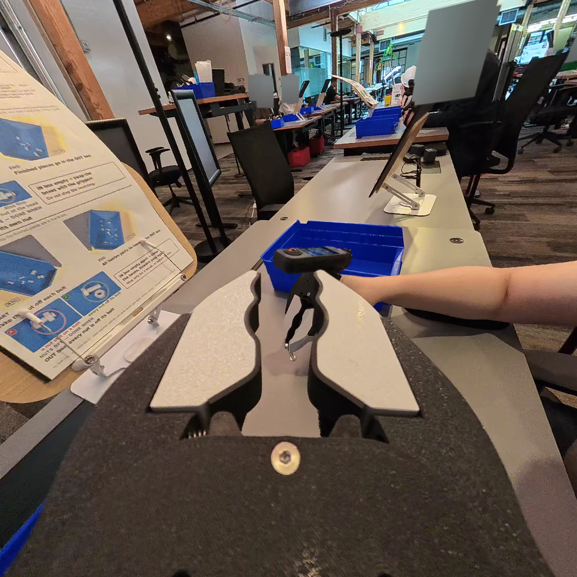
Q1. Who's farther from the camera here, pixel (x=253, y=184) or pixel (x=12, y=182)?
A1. pixel (x=253, y=184)

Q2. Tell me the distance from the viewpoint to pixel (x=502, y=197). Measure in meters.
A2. 2.447 m

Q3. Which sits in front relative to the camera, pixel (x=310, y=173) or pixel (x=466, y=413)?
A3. pixel (x=466, y=413)

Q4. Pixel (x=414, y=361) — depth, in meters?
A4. 0.076 m

